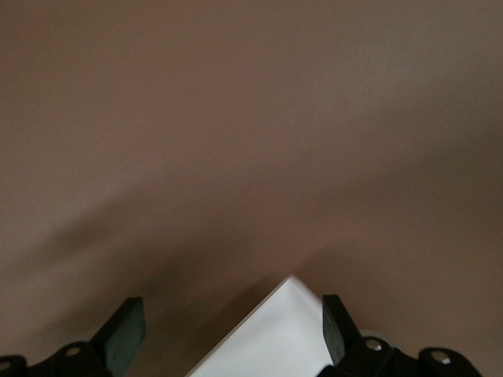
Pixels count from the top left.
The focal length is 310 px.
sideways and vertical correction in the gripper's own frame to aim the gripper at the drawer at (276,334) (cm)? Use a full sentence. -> The in-plane displacement from the gripper axis to the drawer at (276,334) amounts to 3.5 centimeters to the right and 10.4 centimeters down.
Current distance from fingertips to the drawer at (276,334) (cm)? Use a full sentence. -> Distance from the claw tips to the drawer at (276,334) is estimated at 17.2 centimeters.
